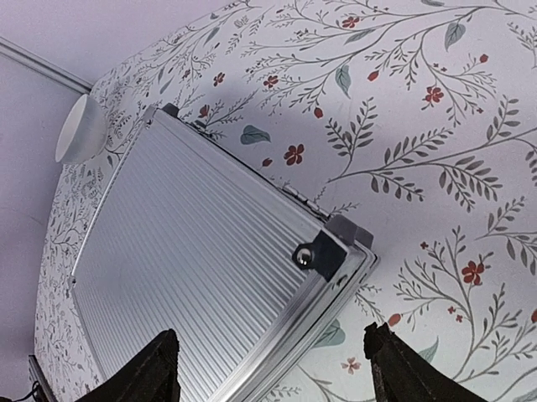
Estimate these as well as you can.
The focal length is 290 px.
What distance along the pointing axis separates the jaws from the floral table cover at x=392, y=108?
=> 12.0 cm from the fingertips.
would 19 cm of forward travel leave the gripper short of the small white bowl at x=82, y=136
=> Yes
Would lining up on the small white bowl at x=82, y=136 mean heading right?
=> No
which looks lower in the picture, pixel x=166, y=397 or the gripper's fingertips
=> In the picture, pixel x=166, y=397 appears lower than the gripper's fingertips.
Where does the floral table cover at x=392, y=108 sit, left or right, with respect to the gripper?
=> Pretty sure it's right.
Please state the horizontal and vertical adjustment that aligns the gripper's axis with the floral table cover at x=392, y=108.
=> Shift 8.1 cm to the right and 6.9 cm up.
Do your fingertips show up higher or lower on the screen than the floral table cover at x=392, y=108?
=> The fingertips are lower in the photo.
